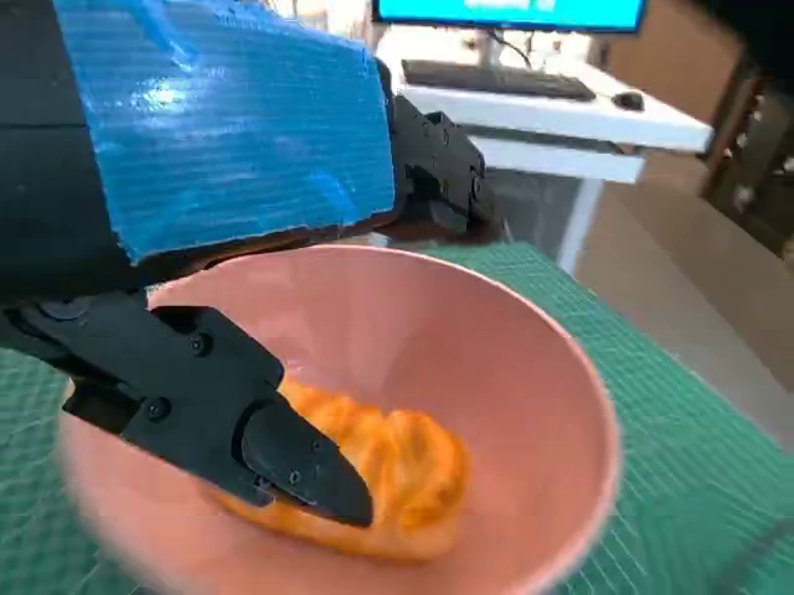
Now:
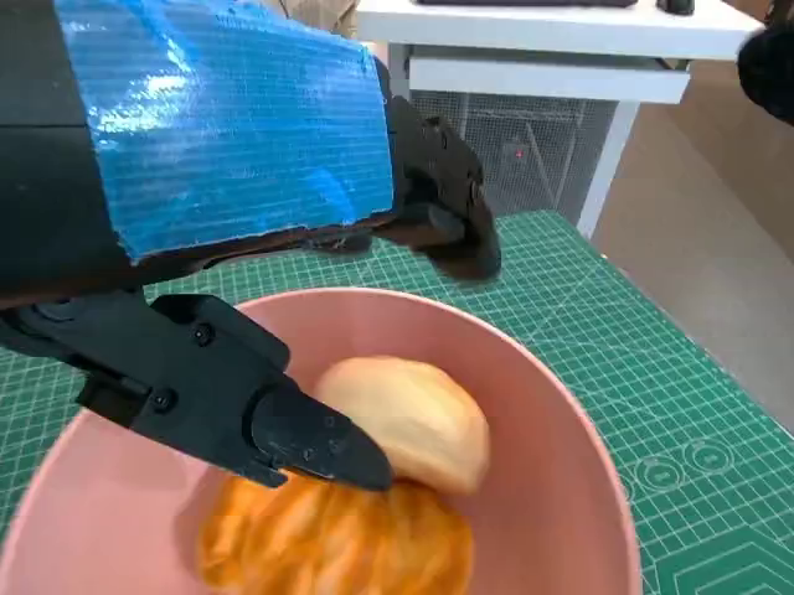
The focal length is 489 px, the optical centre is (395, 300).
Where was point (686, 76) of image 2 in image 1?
[640, 160]
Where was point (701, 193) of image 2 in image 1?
[656, 275]
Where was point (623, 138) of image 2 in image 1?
[586, 214]
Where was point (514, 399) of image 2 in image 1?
[511, 341]
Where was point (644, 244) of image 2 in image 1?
hidden
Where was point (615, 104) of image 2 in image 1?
[579, 184]
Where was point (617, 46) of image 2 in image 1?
[580, 130]
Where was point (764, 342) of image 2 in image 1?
hidden
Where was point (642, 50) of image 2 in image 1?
[601, 135]
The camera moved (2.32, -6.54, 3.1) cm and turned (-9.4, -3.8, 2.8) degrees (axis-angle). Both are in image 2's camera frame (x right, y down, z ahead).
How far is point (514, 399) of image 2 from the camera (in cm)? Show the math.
Match in image 1: (511, 341)
Lens distortion: small
With the camera's turn undone = (511, 341) rotated by (9.4, 3.8, -2.8) degrees = (546, 254)
Parallax in y = 254 − 399 = -145 px
Pixels from centre = 254 − 300 = -46 px
Depth = (focal length × move down − pixels from centre × move ahead) / parallax = (489 × (-6.54) − (-46) × 3.1) / (-145) = (-3198.06 − (-142.6)) / (-145) = -3055.46 / (-145) = 21.1 cm
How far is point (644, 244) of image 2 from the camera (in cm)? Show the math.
Match in image 1: hidden, so can't triangulate
Depth by eye ≈ 156.7 cm
